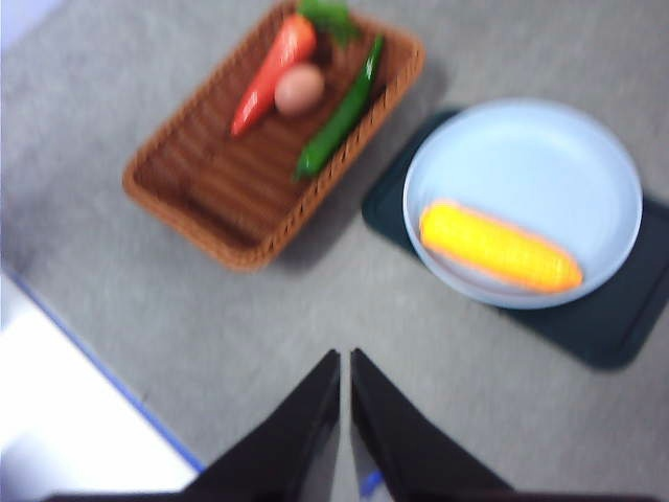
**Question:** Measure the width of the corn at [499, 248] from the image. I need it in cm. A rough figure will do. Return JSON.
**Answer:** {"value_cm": 5}

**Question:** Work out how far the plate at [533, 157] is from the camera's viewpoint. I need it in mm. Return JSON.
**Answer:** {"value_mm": 460}

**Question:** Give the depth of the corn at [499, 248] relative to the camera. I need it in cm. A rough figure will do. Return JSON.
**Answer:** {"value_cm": 39}

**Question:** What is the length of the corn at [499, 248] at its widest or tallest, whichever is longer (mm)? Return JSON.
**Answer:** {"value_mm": 139}

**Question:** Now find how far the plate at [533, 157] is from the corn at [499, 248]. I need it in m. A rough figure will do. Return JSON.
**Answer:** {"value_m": 0.13}

